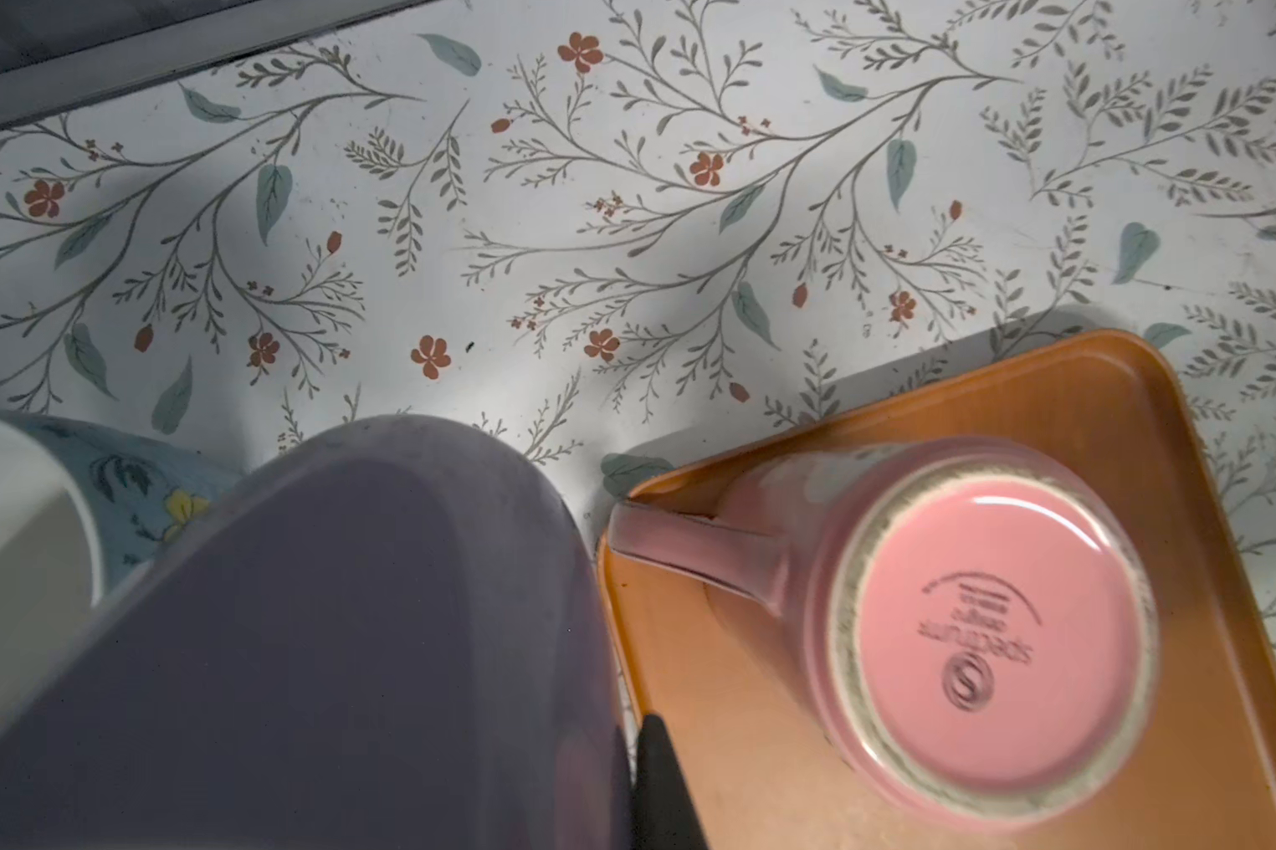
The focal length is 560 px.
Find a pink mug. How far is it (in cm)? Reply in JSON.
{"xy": [946, 606], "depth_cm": 13.3}
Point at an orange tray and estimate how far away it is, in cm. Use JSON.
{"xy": [1203, 843], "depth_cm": 24.6}
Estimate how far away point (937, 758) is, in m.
0.127
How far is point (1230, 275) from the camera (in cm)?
26.8
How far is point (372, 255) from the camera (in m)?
0.246
